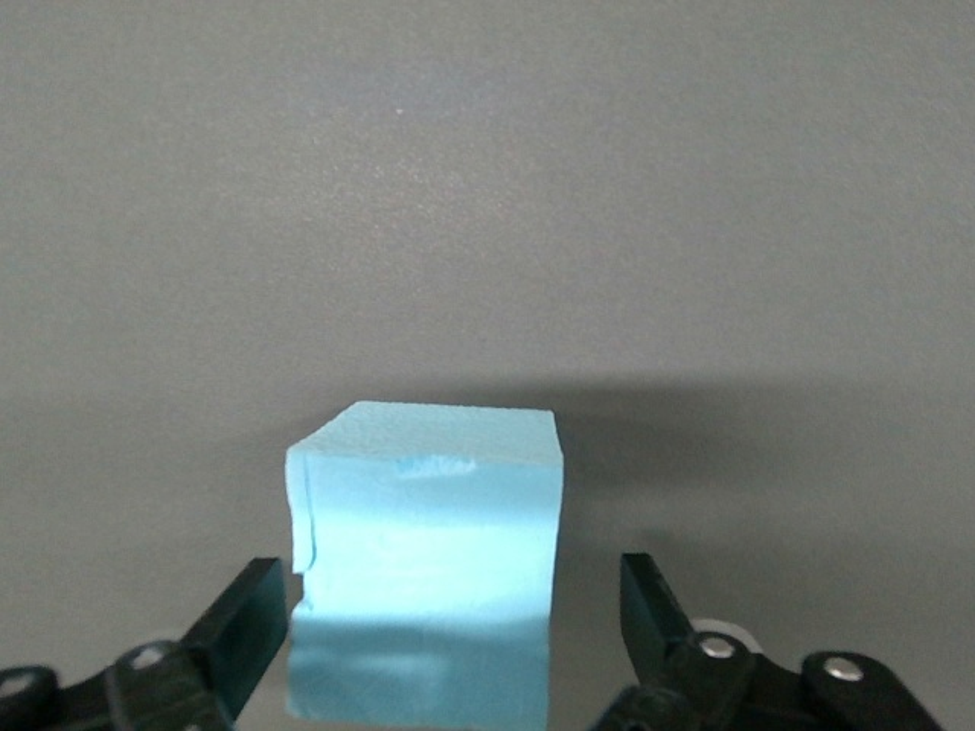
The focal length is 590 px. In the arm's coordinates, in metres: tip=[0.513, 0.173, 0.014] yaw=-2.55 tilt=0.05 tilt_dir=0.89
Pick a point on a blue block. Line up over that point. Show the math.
Blue block: at (424, 506)
Where the gripper would land: (455, 595)
Gap right in the picture ~ 0.000 m
Gap up in the picture ~ 0.042 m
Picture right, in the arm's axes = (cos(yaw), sin(yaw)) = (cos(-2.55), sin(-2.55)) = (-0.830, -0.558)
Picture up, in the arm's axes = (-sin(yaw), cos(yaw)) = (0.558, -0.830)
Move = gap right * picture right + gap up * picture up = 0.000 * (-0.830, -0.558) + 0.042 * (0.558, -0.830) = (0.023, -0.035) m
Target = tip + move = (0.513, 0.173) + (0.023, -0.035) = (0.536, 0.138) m
Distance to move = sqrt(0.023**2 + (-0.035)**2) = 0.042 m
Lined up before the move (within 0.02 m)? 0.042 >= 0.02, so no
